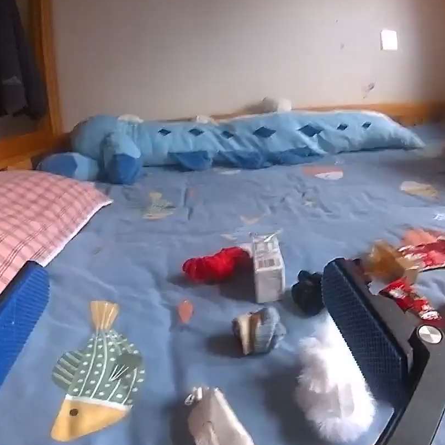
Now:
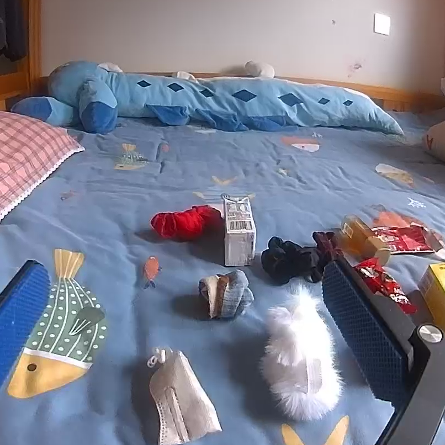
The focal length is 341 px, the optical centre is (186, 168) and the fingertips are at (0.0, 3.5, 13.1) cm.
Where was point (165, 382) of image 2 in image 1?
[202, 417]
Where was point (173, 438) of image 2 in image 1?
out of view
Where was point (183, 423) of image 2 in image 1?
out of view
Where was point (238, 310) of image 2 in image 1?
[271, 344]
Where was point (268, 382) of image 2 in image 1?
[302, 410]
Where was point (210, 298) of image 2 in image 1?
[243, 336]
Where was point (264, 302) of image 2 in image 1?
[296, 335]
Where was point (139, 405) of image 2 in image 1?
[178, 441]
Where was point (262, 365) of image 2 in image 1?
[296, 395]
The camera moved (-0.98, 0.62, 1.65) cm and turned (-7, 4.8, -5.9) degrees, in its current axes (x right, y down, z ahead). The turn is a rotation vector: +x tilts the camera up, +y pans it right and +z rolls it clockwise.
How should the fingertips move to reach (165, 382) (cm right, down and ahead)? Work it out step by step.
In image 1: (202, 417)
Lens distortion: too large to triangulate
Estimated depth ≈ 23.0 cm
Right of the camera ≈ -1.7 cm
Down from the camera ≈ 16.9 cm
Offset = (right, down, depth) - fingertips = (-1.7, 16.9, 23.0) - (0.0, 3.5, 13.1) = (-1.7, 13.4, 9.9) cm
Would closing now pinch that exact spot? no
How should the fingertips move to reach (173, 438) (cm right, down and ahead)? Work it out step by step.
In image 1: out of view, so can't triangulate
Estimated depth ≈ 19.3 cm
Right of the camera ≈ -1.0 cm
Down from the camera ≈ 20.0 cm
Offset = (right, down, depth) - fingertips = (-1.0, 20.0, 19.3) - (0.0, 3.5, 13.1) = (-1.0, 16.5, 6.2) cm
Would closing now pinch that exact spot? no
